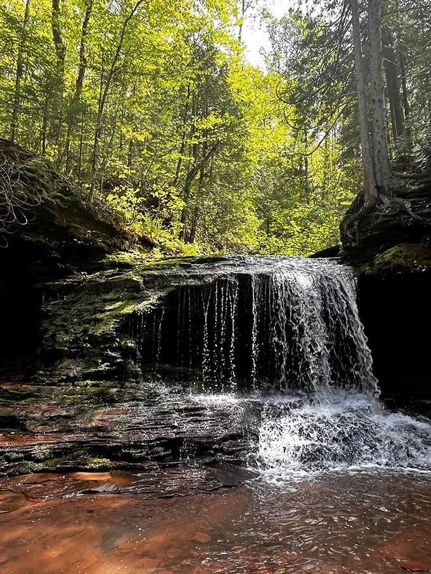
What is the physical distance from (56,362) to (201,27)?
1279cm

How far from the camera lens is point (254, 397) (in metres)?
7.05

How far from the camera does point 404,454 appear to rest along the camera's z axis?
16.4 ft

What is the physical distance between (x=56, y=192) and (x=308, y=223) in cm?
1160

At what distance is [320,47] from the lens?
10.8 m

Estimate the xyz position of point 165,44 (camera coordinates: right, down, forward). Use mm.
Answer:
(-1665, -8020, 10859)

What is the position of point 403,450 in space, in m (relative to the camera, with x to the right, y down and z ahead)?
(2.89, 2.52, 5.05)

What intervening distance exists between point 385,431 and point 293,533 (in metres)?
3.29

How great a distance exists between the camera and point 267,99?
1310 centimetres

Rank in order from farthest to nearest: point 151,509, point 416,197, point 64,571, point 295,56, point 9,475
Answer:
point 295,56
point 416,197
point 9,475
point 151,509
point 64,571

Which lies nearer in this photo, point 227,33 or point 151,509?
point 151,509

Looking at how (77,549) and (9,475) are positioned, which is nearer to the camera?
(77,549)

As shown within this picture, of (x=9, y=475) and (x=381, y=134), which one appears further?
(x=381, y=134)

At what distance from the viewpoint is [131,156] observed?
13.8 m

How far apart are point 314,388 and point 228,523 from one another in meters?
4.70

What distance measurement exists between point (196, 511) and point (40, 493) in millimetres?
1819

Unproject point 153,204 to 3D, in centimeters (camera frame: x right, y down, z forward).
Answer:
(-258, -344, 1373)

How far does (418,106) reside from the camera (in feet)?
38.2

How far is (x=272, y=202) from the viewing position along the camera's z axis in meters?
18.1

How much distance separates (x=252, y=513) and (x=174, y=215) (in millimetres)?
10910

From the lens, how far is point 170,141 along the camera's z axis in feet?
40.0

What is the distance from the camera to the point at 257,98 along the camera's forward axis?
13070 mm

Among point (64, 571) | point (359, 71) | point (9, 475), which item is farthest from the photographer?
point (359, 71)
